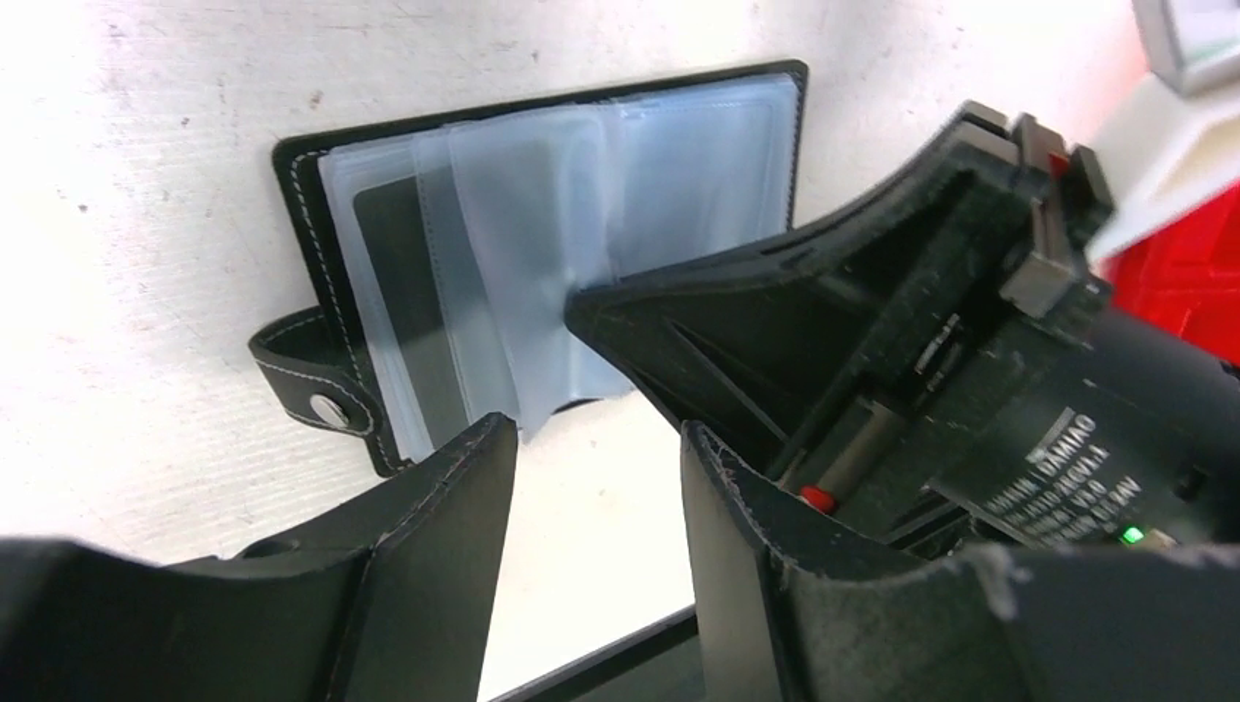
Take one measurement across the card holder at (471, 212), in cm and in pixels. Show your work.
Real size ≈ 9.6 cm
Edges: (512, 105), (559, 407)
Size in pixels = √((559 - 512)² + (407 - 105)²) = 306 px
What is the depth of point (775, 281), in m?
0.144
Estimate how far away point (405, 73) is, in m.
0.149
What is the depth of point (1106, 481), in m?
0.122
